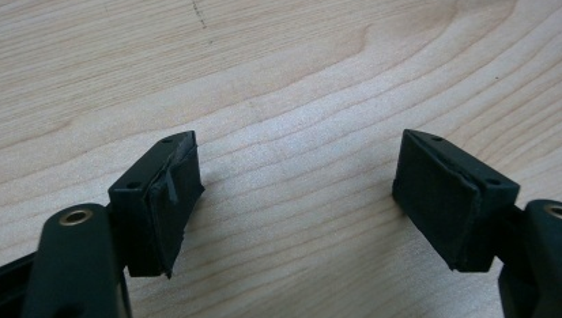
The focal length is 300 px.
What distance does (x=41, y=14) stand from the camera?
5.53 inches

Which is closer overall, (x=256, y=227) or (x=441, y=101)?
(x=256, y=227)

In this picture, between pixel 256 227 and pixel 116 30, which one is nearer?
pixel 256 227

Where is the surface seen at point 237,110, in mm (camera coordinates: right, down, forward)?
(-18, -19, 119)

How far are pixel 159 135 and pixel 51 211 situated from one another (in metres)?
0.04

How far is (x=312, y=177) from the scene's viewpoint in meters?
0.11

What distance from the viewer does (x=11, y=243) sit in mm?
96

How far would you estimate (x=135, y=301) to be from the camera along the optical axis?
9.0cm

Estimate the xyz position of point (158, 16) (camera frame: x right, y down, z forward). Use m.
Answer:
(-0.059, -0.068, 0.141)

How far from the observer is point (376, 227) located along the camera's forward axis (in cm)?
10.1

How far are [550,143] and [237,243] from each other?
0.412 ft

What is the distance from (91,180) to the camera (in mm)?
106

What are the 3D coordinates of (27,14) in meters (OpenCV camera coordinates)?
(-0.122, -0.070, 0.140)

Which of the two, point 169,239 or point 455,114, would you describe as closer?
point 169,239

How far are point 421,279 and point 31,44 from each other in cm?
18.6

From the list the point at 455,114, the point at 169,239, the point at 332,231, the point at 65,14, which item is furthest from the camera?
the point at 65,14

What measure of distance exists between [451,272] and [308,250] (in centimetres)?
4.6

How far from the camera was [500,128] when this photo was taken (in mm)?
118

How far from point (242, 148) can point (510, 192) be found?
81 mm

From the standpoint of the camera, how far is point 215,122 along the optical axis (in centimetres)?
11.7

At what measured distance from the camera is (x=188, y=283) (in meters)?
0.09

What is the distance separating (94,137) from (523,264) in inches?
5.39

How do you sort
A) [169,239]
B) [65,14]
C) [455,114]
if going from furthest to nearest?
[65,14]
[455,114]
[169,239]
